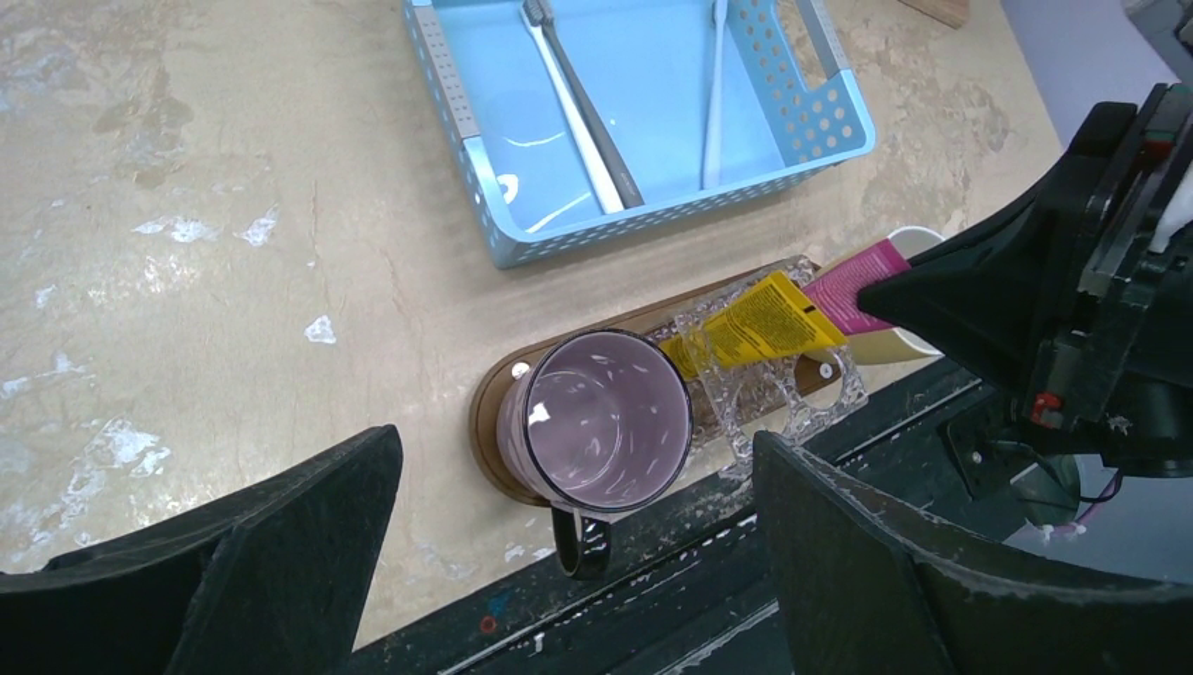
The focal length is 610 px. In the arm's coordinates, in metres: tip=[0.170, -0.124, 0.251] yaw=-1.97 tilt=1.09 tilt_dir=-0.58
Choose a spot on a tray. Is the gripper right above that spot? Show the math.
Tray: at (635, 41)
Spot straight below the gripper: (453, 461)
Offset right in the image ≈ 0.118 m
Offset up in the image ≈ 0.329 m
Image right, in the arm's axes = (cos(yaw), sin(yaw)) = (cos(-1.97), sin(-1.97)) = (-0.389, -0.921)
Image up, in the arm's axes = (-sin(yaw), cos(yaw)) = (0.921, -0.389)
Move = offset right × image right + offset up × image up = 0.118 × (-0.389, -0.921) + 0.329 × (0.921, -0.389) = (0.257, -0.237) m
Target = tip + move = (0.170, -0.124) + (0.257, -0.237) = (0.427, -0.361) m
Length of the move = √(0.257² + (-0.237)²) = 0.350 m
Lined up (within 0.02 m)? 0.350 ≥ 0.02, so no
